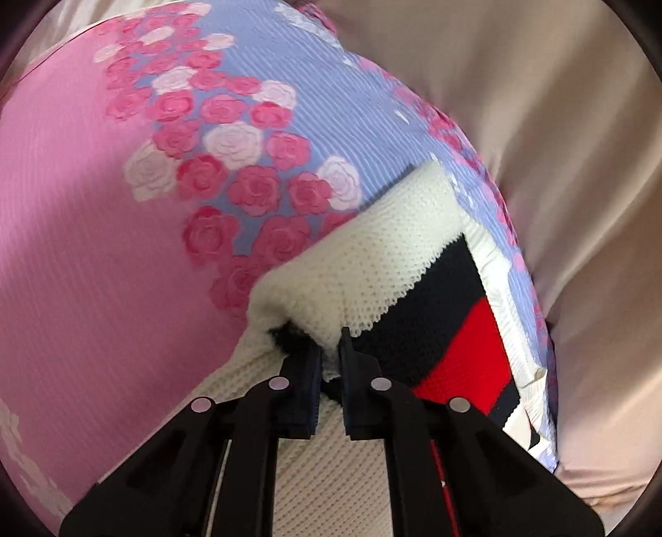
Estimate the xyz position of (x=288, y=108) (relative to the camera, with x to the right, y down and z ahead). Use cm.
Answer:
(-3.1, -12.0, 16.0)

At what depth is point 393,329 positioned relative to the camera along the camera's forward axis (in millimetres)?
135

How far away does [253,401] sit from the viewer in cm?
6.8

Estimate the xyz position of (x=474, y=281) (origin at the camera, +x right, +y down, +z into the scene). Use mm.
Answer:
(125, 10, 195)

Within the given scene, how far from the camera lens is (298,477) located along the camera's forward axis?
9.7 centimetres

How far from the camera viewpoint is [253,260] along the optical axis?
0.129 m

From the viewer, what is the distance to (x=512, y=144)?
26.5cm

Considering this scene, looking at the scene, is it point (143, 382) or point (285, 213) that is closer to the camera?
point (143, 382)

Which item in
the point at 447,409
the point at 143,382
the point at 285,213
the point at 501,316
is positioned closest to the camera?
the point at 447,409

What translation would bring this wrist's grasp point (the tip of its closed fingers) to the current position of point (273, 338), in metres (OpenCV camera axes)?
(-0.026, -0.002, -0.018)

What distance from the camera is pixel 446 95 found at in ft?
0.898

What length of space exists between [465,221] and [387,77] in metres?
0.245

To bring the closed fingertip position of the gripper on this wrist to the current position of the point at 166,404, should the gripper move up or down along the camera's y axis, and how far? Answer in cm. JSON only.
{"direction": "down", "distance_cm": 3.1}

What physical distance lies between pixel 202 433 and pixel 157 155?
14.2cm

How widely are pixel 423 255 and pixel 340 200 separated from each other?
0.067m

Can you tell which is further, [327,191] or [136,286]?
[327,191]

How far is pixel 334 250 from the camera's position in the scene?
13.0 centimetres

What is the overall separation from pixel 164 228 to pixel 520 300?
0.415 metres

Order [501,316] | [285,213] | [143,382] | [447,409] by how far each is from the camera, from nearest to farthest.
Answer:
[447,409]
[143,382]
[285,213]
[501,316]

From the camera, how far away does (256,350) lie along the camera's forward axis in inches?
4.41

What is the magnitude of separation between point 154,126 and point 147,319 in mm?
117

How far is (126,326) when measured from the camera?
0.090 metres

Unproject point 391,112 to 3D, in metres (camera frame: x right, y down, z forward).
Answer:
(0.062, -0.158, 0.217)

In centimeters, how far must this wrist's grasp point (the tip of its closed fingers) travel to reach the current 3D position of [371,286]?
3.4

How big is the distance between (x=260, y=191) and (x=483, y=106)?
12.99 inches

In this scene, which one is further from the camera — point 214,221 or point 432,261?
point 432,261

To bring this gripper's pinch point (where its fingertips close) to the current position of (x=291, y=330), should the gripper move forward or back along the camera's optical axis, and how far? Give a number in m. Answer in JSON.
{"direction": "back", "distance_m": 0.021}
